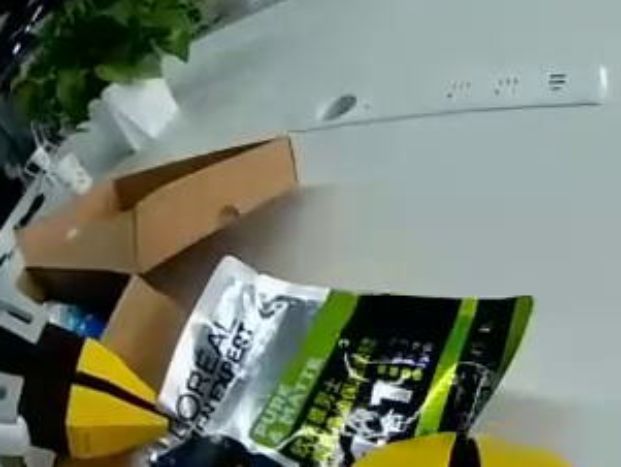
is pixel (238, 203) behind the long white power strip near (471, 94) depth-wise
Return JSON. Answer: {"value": false}
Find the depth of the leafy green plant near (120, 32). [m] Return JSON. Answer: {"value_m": 0.584}
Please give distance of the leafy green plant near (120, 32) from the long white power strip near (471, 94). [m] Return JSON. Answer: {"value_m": 0.544}
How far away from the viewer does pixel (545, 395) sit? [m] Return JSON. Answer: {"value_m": 0.158}
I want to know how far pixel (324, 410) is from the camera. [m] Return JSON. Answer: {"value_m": 0.145}
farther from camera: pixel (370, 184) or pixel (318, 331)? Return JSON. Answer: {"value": "pixel (370, 184)"}
